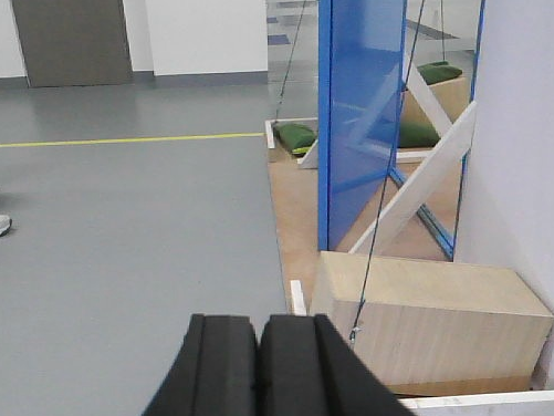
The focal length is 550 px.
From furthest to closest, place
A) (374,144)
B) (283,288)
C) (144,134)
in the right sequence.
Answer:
(144,134) > (374,144) > (283,288)

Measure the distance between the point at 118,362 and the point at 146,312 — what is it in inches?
9.32

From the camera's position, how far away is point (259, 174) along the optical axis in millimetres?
2823

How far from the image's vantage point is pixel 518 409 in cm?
122.8

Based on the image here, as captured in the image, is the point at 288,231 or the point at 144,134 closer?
the point at 288,231

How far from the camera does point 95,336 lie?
5.351 ft

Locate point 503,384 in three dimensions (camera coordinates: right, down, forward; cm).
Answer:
(52.2, 40.8, 129.5)

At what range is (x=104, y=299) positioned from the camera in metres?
1.816

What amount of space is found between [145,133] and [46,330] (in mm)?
2073

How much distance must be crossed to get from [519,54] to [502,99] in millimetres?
129

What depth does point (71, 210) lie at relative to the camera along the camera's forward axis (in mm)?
2480

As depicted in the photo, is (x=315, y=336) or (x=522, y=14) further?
(x=522, y=14)

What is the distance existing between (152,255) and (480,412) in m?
1.289

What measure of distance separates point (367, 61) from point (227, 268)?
926 mm

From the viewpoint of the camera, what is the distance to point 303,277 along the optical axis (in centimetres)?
187.2

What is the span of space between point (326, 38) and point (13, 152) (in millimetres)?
2382

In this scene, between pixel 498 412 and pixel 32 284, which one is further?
pixel 32 284

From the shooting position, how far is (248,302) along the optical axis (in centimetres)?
177.5

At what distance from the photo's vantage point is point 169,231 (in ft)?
7.396

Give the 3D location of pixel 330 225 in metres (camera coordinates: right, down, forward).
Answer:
(0.188, 0.061, 1.962)

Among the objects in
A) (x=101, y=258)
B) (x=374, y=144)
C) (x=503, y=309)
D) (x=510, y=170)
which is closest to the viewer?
(x=503, y=309)

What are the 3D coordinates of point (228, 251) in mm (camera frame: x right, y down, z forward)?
(-186, 167, 2086)

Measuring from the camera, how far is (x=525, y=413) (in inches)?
48.62
